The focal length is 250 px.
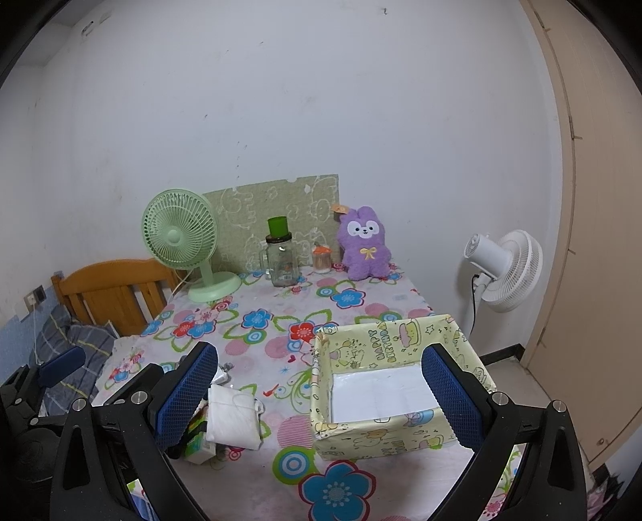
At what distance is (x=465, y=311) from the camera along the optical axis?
35.97 inches

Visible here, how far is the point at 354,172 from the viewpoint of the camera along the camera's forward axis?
0.694m

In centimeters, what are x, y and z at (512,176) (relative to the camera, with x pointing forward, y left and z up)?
(68.2, -75.1, 38.0)

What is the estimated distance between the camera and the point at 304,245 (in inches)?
30.83

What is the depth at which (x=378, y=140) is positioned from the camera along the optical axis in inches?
25.69

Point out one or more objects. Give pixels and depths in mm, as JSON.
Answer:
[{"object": "empty paper box", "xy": [397, 384], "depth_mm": 322}]

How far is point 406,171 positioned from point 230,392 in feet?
2.432

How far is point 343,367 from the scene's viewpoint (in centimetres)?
34.5

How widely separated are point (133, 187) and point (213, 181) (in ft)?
1.086

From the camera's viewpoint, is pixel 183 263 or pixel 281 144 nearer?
pixel 183 263

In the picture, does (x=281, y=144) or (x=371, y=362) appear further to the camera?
(x=281, y=144)

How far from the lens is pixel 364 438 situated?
0.197 m

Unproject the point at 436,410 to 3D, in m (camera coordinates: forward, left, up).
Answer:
(0.185, -0.109, -0.126)

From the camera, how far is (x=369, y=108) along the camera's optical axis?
61.0 cm

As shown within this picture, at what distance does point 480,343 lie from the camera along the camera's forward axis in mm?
1030

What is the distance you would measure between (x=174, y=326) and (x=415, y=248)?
0.771 m

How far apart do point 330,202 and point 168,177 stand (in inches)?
21.50

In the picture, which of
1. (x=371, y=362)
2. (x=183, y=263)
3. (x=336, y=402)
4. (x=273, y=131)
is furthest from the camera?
(x=273, y=131)
